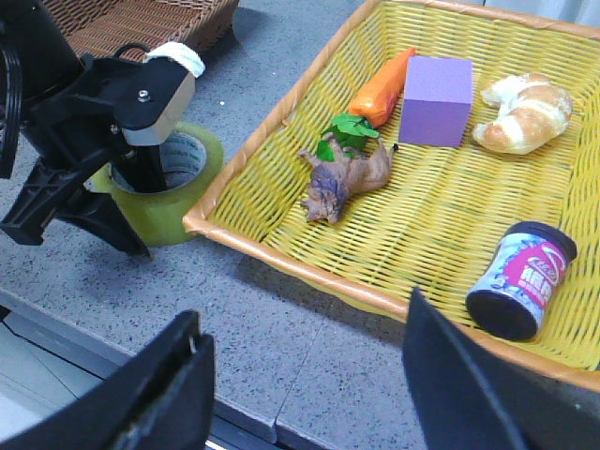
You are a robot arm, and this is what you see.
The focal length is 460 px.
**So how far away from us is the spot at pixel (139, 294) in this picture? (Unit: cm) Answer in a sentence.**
The depth is 36.2 cm.

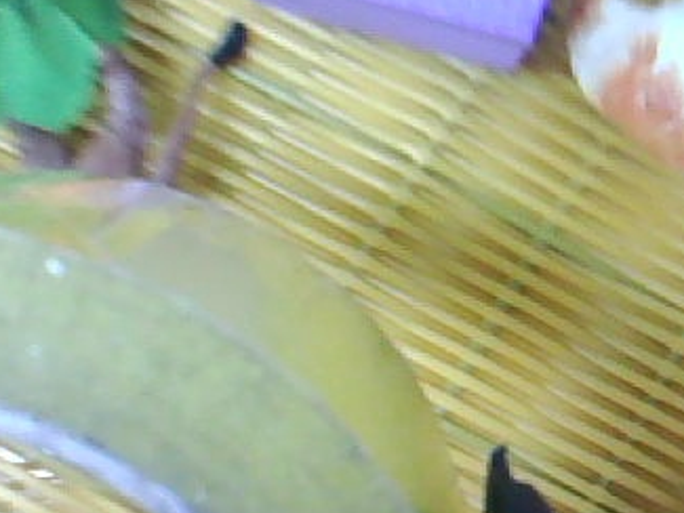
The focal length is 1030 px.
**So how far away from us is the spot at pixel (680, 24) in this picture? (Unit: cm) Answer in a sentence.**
The depth is 20.4 cm.

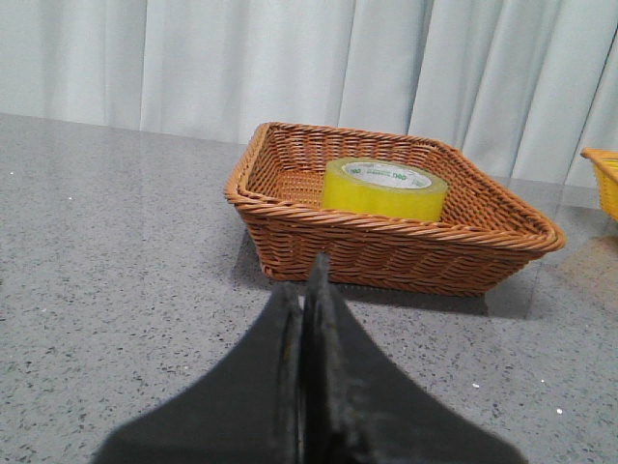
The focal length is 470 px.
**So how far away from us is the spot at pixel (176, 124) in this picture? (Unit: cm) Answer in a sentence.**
The depth is 76.9 cm.

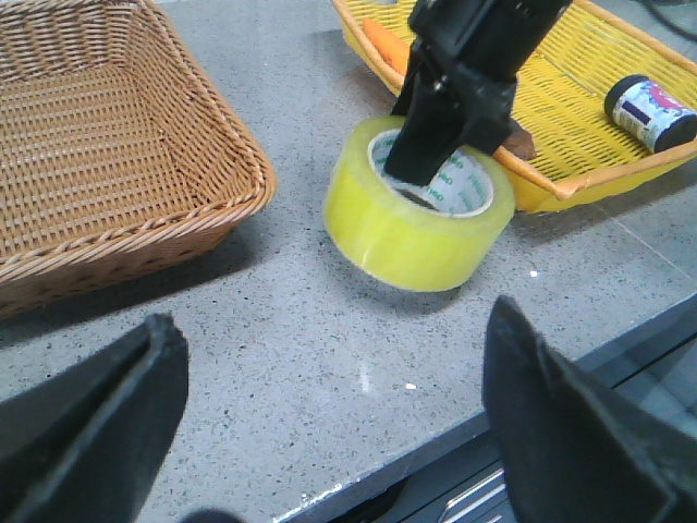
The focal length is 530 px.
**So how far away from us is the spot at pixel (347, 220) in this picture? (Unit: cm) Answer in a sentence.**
The depth is 31.6 cm.

